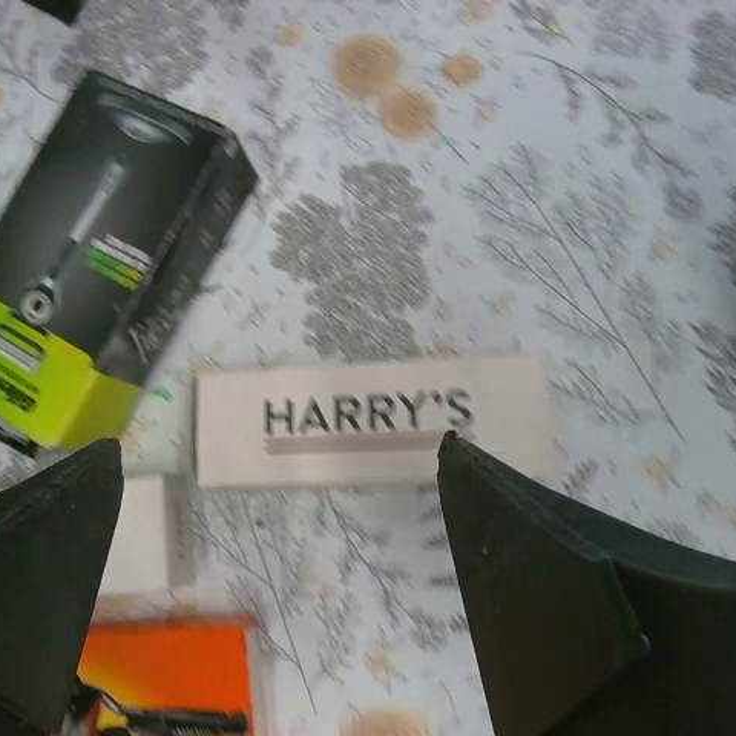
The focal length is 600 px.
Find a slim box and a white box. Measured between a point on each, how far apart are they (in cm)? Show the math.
Slim box: at (82, 282), depth ≈ 30.0 cm
White box: at (318, 425), depth ≈ 28.3 cm
Gap across the image ≈ 13.6 cm
Depth gap = 30.0 − 28.3 = 1.7 cm
Distance = √(gap across the image² + depth gap²) = √(13.6² + 1.7²) = 13.7 cm
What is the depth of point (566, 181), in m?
0.31
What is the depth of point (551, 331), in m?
0.30
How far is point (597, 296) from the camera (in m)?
0.30
